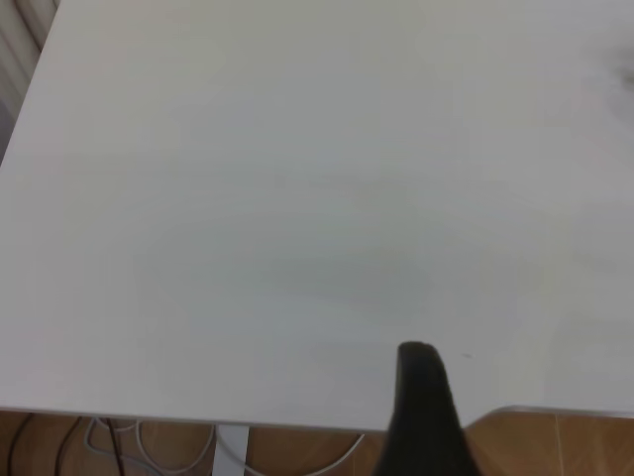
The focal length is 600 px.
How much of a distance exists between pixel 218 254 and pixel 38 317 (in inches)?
5.91

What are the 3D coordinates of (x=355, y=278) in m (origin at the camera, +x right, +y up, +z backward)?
(0.026, -0.028, -0.505)

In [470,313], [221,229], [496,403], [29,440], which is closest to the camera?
[496,403]

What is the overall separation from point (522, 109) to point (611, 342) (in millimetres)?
233

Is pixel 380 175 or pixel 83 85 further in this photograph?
pixel 83 85

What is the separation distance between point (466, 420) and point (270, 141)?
0.30 m

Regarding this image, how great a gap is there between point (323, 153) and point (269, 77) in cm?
10.5

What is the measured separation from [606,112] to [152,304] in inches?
17.74

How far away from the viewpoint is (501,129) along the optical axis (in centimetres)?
57.2

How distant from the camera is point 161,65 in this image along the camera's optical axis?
0.61 m

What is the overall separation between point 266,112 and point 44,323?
0.890ft

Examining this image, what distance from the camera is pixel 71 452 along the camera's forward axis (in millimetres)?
1121

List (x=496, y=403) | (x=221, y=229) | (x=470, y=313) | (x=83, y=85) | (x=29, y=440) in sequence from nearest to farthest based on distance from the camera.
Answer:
(x=496, y=403) < (x=470, y=313) < (x=221, y=229) < (x=83, y=85) < (x=29, y=440)

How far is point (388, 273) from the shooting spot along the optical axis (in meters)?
0.51

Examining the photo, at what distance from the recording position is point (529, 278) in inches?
19.84

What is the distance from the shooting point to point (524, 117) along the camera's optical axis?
1.896 feet

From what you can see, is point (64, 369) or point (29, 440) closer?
point (64, 369)

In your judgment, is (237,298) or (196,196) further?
(196,196)

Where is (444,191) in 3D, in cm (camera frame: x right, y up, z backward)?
(10.8, 4.8, -54.2)

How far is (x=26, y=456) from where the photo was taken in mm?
1121

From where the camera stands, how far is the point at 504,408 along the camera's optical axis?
1.495ft

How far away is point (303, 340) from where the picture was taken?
1.578 feet

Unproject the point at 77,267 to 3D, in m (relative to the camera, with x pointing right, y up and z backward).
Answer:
(-0.206, -0.018, -0.511)
